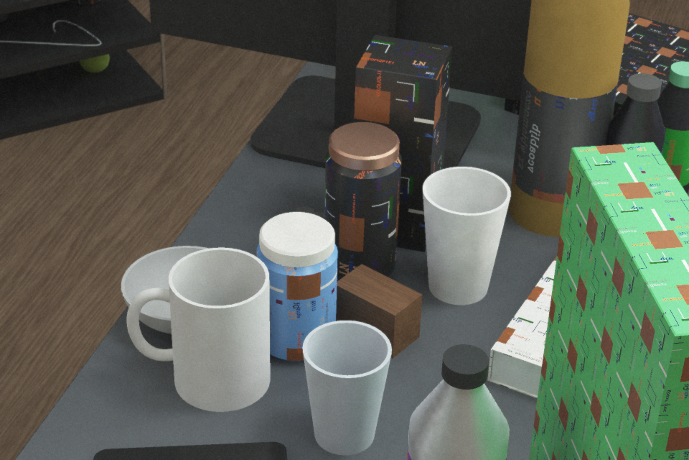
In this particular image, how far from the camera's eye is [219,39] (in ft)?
4.98

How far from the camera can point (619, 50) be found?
1278 mm

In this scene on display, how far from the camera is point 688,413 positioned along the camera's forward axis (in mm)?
815

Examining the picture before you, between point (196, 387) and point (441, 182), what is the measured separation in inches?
11.67

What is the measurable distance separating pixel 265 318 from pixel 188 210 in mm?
1587

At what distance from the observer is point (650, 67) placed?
1.54m

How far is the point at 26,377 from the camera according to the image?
7.538ft

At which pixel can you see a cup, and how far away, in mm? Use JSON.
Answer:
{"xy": [346, 396], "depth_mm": 1073}

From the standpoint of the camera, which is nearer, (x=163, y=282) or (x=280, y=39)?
(x=163, y=282)

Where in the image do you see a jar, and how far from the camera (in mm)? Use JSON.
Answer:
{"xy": [363, 195], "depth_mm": 1237}

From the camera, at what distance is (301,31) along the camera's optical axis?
58.16 inches

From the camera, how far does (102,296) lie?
2.48 meters

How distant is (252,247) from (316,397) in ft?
0.95

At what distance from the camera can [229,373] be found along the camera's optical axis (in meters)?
1.14

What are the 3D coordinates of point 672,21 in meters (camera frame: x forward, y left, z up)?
(3.414, -0.796, 0.505)

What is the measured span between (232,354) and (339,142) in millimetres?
226

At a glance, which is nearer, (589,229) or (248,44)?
(589,229)

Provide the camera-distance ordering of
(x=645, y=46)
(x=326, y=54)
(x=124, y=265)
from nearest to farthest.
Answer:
1. (x=326, y=54)
2. (x=645, y=46)
3. (x=124, y=265)

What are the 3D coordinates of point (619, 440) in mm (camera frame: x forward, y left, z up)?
(883, -173, -132)
